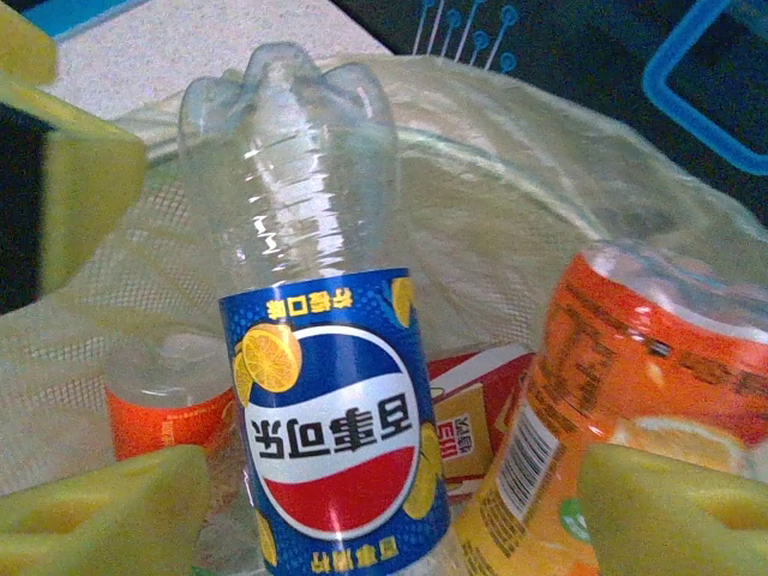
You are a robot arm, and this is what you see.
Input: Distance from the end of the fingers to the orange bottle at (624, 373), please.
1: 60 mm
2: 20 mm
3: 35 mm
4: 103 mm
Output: 1
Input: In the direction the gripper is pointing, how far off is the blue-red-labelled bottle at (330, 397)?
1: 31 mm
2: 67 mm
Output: 1
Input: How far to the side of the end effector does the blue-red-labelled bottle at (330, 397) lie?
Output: Left: 16 mm.
